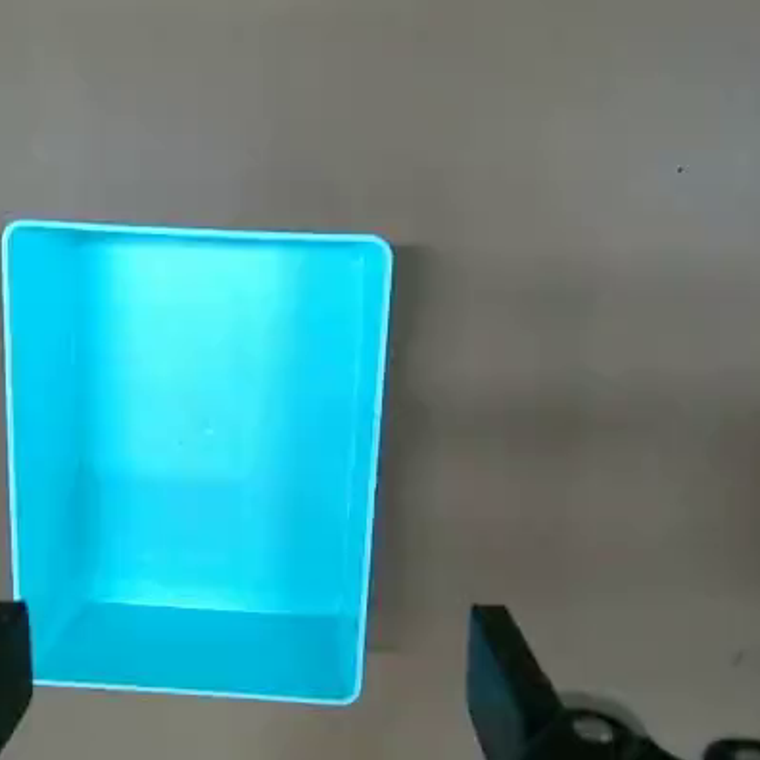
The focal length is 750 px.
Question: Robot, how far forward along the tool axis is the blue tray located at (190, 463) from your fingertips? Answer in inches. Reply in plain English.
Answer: The blue tray lies ahead of the gripper tips, along the gripper axis, by 17 inches.

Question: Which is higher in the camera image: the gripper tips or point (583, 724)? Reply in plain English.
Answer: The gripper tips are higher in the camera image.

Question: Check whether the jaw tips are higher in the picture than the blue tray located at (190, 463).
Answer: No.

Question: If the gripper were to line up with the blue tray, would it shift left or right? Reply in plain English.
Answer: Horizontally, the blue tray is offset from the gripper to the left.

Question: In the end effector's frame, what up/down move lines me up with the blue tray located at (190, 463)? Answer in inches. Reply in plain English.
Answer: For the arm to point straight at the blue tray located at (190, 463), its up/down shift in gripper coordinates is 3 inches down.

